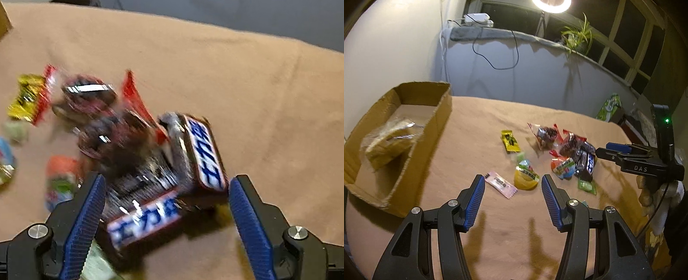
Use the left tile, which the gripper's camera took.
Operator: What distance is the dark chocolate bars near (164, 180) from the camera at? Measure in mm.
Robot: roughly 167 mm
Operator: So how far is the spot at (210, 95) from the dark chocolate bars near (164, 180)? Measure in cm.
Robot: roughly 8.5 cm
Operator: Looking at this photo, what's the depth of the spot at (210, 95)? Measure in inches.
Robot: roughly 8.5 in
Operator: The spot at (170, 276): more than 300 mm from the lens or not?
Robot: no
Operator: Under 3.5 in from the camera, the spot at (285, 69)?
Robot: no
